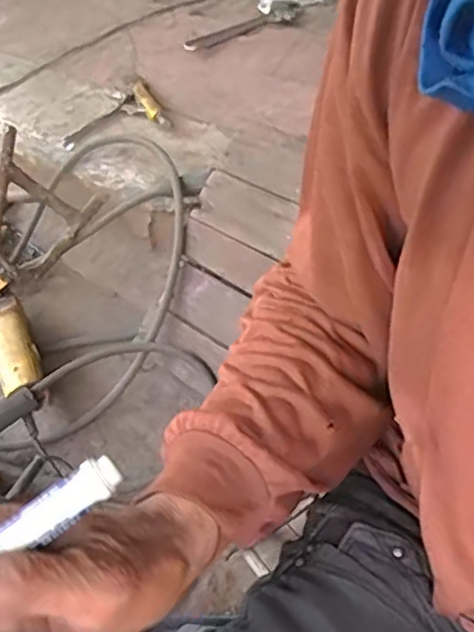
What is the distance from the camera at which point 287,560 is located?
342 millimetres

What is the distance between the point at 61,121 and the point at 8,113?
0.131m

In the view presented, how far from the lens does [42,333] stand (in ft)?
3.121

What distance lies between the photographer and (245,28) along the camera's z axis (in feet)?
4.355

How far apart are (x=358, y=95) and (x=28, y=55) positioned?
4.184 ft

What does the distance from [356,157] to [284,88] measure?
2.957 ft

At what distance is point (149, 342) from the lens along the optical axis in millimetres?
843

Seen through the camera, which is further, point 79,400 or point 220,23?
point 220,23

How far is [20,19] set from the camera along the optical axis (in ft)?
4.905

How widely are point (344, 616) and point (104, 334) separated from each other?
70.4 cm

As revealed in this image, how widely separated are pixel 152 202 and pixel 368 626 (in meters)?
0.760

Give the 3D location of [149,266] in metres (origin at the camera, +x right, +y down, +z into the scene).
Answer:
(-0.145, -0.077, 1.016)

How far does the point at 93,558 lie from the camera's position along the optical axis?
8.80 inches

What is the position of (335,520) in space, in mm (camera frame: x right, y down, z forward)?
(54, 116, 357)

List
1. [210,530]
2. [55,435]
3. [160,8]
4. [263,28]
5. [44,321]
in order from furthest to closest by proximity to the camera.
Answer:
1. [160,8]
2. [263,28]
3. [44,321]
4. [55,435]
5. [210,530]

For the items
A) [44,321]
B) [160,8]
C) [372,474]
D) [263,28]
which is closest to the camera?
[372,474]

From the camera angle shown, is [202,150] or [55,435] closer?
[55,435]

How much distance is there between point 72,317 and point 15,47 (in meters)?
0.751

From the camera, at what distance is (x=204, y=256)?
2.809 feet

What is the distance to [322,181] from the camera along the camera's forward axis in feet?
1.082

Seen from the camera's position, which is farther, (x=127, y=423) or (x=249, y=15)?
(x=249, y=15)

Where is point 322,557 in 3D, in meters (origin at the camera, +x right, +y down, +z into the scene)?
(0.044, 0.128, 0.332)

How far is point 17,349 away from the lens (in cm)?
83.3
